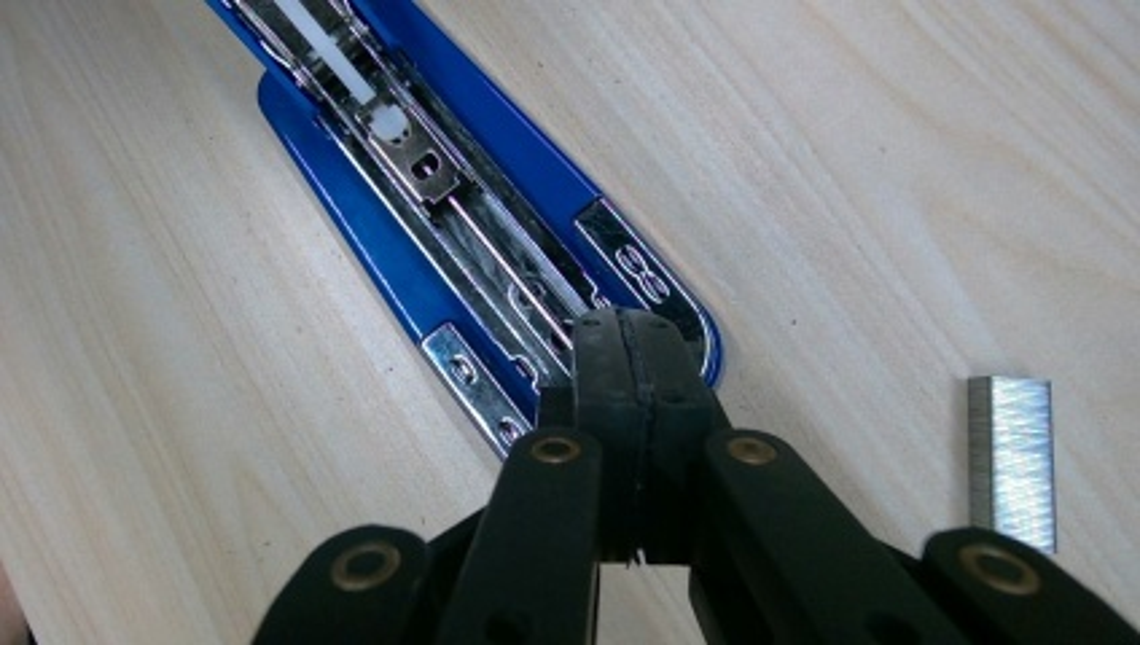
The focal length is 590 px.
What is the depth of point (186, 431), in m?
0.148
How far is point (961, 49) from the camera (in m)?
0.143
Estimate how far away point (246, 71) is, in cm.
16.1
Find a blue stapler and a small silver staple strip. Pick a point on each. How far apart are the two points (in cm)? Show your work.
Blue stapler: at (496, 248), depth ≈ 13.1 cm
Small silver staple strip: at (1012, 401), depth ≈ 12.3 cm
Offset in the image plane ≈ 11.5 cm
Depth offset = 13.1 − 12.3 = 0.8 cm
Straight-line distance = √(offset in the image plane² + depth offset²) = √(11.5² + 0.8²) = 11.5 cm
